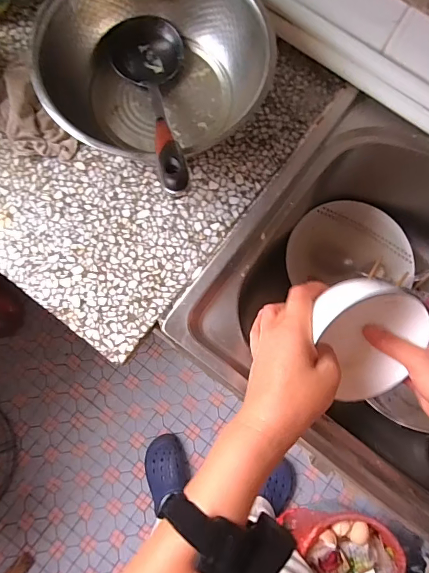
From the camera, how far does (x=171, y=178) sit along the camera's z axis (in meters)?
0.326

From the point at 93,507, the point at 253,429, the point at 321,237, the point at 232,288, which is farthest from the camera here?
the point at 93,507

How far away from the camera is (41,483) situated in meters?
1.114

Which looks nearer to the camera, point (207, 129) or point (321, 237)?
point (207, 129)

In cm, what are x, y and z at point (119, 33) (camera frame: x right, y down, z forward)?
(-11.6, -30.8, 47.1)

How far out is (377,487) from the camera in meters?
0.394

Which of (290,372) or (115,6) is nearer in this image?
(290,372)

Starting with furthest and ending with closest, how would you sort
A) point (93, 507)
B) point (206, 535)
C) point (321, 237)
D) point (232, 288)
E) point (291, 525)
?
1. point (93, 507)
2. point (291, 525)
3. point (321, 237)
4. point (232, 288)
5. point (206, 535)

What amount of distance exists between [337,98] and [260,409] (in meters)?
0.399

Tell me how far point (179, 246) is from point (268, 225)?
109 millimetres

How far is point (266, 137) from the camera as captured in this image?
478 millimetres

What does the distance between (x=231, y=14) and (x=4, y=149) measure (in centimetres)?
30.9

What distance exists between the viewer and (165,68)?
482mm

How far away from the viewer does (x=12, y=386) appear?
1.153 meters

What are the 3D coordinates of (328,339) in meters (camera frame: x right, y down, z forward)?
(0.122, 0.056, 0.412)

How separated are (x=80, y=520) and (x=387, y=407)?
3.132ft

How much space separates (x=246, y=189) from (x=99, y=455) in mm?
979

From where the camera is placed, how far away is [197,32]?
477mm

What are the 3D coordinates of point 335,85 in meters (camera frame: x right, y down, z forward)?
(0.154, -0.255, 0.492)

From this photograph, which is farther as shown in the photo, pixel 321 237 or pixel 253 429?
pixel 321 237

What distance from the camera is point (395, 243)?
60.8 centimetres

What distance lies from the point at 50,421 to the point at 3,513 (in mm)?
271

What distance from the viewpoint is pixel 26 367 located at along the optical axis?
1.151 m
